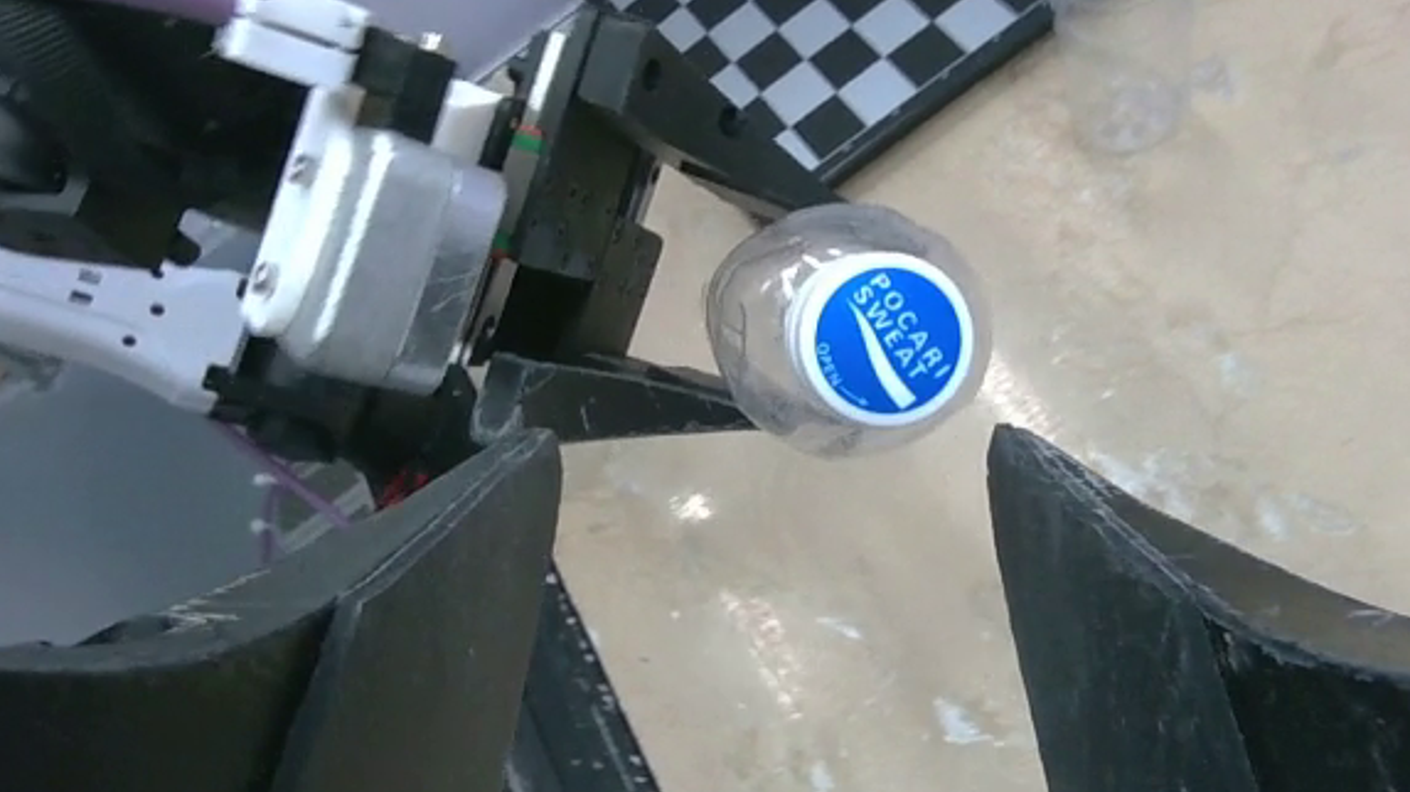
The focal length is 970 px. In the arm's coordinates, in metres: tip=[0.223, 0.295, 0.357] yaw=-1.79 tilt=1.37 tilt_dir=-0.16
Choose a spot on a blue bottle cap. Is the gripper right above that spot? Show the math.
Blue bottle cap: at (882, 335)
Going straight down, the gripper lands at: (1019, 704)
Gap right in the picture ≈ 0.018 m (measured in the arm's xy plane; from this camera angle, the point appears left of the landing spot)
Gap up in the picture ≈ 0.017 m
Picture right, in the arm's axes = (cos(yaw), sin(yaw)) = (cos(-1.79), sin(-1.79)) = (-0.217, -0.976)
Picture up, in the arm's axes = (-sin(yaw), cos(yaw)) = (0.976, -0.217)
Move = gap right · picture right + gap up · picture up = 0.018 · (-0.217, -0.976) + 0.017 · (0.976, -0.217) = (0.013, -0.021) m
Target = tip + move = (0.223, 0.295) + (0.013, -0.021) = (0.236, 0.274) m
Length of the move = √(0.013² + (-0.021)²) = 0.025 m
Lined up (within 0.02 m)? 0.025 ≥ 0.02, so no
